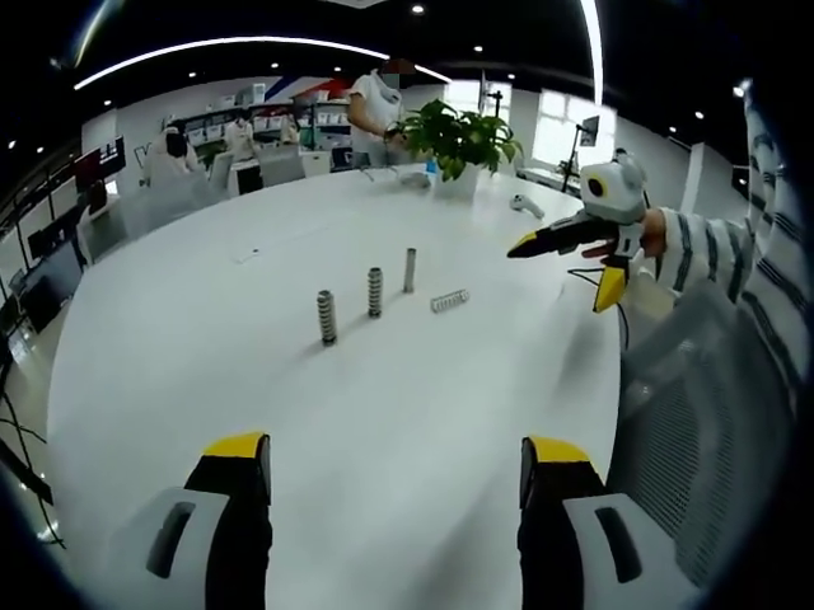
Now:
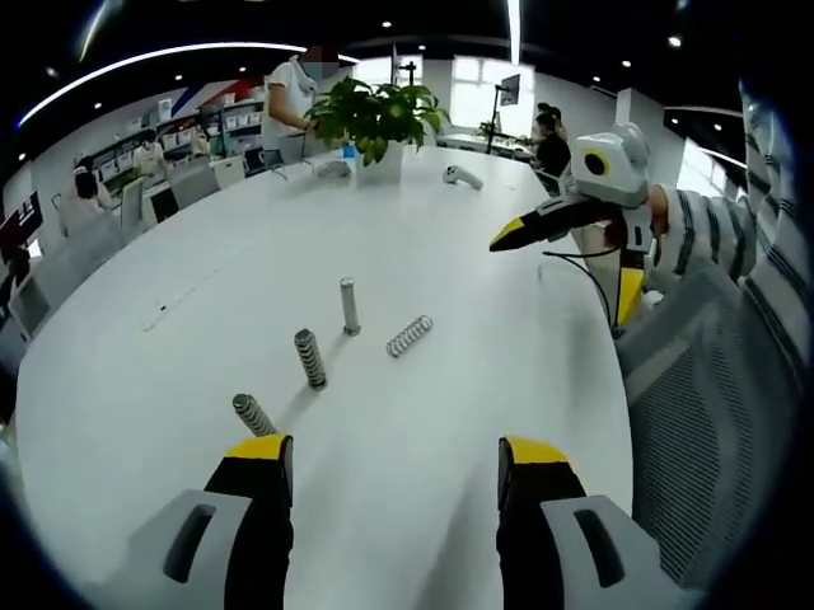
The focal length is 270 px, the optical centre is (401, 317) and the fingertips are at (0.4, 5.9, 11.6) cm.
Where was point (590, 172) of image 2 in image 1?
[592, 194]
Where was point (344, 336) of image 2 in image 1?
[401, 292]
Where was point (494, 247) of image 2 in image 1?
[511, 253]
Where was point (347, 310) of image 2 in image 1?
[408, 272]
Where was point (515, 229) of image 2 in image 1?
[530, 240]
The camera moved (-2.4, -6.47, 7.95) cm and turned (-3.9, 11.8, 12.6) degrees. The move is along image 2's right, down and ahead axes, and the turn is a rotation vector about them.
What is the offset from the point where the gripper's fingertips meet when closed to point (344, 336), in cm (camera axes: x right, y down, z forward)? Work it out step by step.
Match in image 1: (401, 292)
Lens distortion: small
Corrected for the turn = (401, 292) rotated by (3.9, -11.8, -12.6) degrees = (337, 279)
Shift in y = 279 − 336 = -57 px
Pixels from centre = 279 − 317 = -38 px
Depth = (focal length × move down − pixels from centre × move ahead) / shift = (270 × (-6.47) − (-38) × 7.95) / (-57) = (-1746.9 − (-302.1)) / (-57) = -1444.8 / (-57) = 25.3 cm
Right of the camera = (x − centre x) × depth / focal length = (344 − 401) × 25.3 / 270 = -5.3 cm
Down from the camera = (y − centre y) × depth / focal length = (336 − 317) × 25.3 / 270 = 1.8 cm
From the fingertips = (right, down, depth) − fingertips = (-5.3, 1.8, 25.3) − (0.4, 5.9, 11.6) = (-5.7, -4.1, 13.7) cm
Between the fingers? no
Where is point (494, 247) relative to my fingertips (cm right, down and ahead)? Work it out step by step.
Match in image 1: (511, 253)
Lens distortion: too large to triangulate
Depth ≈ 26.8 cm
Right of the camera ≈ 9.9 cm
Down from the camera ≈ -7.4 cm
From the fingertips = (right, down, depth) − fingertips = (9.9, -7.4, 26.8) − (0.4, 5.9, 11.6) = (9.5, -13.3, 15.2) cm
Between the fingers? no
